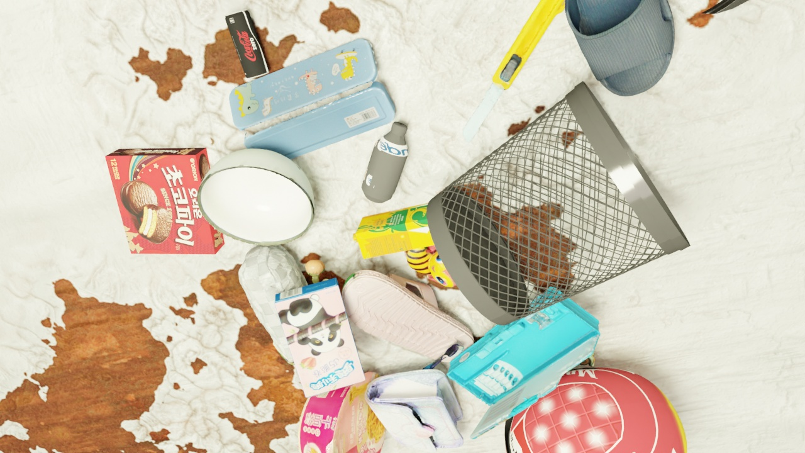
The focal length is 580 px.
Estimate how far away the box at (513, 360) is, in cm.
79.8
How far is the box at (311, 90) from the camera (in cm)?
75.3
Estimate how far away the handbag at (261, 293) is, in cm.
84.3
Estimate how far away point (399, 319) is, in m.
0.829
